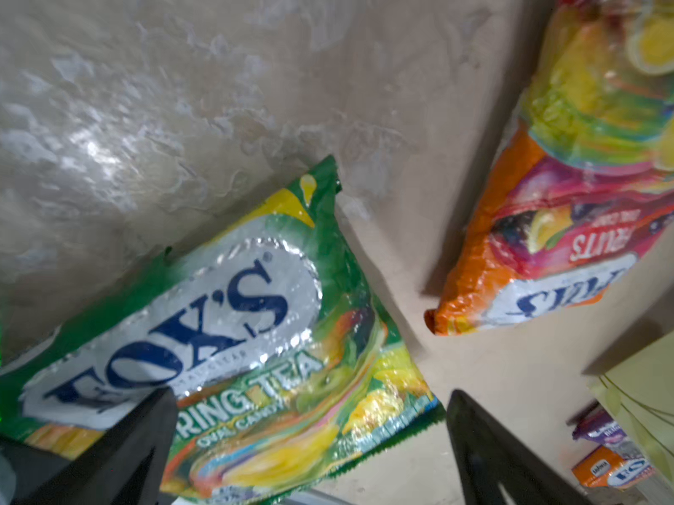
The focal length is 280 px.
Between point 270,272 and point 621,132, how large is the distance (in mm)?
120

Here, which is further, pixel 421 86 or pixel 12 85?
pixel 421 86

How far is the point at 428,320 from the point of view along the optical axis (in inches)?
5.74

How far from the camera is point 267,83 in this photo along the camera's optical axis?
0.080 metres

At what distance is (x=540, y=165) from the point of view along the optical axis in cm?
10.7

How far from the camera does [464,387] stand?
21.1 centimetres

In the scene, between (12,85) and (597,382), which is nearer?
(12,85)

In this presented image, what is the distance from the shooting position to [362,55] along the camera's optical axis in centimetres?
8.7

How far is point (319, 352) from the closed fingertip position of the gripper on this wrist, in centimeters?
1.7

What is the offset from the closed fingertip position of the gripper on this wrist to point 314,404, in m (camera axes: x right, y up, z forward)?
(0.001, -0.008, 0.018)

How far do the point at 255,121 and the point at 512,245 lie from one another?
0.107 m

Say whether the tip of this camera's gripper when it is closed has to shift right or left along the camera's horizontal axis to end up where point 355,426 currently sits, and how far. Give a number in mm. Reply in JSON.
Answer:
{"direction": "right", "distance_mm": 18}

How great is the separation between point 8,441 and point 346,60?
15.9 centimetres

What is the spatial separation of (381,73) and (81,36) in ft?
0.268

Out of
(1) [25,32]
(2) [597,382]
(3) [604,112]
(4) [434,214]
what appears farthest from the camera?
(2) [597,382]

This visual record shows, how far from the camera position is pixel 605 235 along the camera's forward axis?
13.6 cm

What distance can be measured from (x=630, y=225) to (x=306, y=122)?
153mm

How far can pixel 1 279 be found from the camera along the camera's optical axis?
3.00 inches

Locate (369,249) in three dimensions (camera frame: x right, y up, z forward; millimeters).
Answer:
(13, 1, 124)

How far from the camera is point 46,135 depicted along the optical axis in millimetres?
66

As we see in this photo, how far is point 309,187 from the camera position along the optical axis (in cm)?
8.1

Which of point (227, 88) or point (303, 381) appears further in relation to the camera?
point (303, 381)

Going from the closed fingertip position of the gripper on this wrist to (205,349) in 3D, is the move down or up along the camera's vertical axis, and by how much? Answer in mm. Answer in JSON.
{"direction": "up", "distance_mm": 20}

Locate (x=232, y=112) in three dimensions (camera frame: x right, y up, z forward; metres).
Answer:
(-0.031, 0.039, 0.080)

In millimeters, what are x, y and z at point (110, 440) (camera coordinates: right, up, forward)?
(-57, -44, 67)

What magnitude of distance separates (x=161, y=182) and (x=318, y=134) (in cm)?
5.2

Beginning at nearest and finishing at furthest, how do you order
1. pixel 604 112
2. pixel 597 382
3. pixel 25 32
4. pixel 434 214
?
pixel 25 32, pixel 604 112, pixel 434 214, pixel 597 382
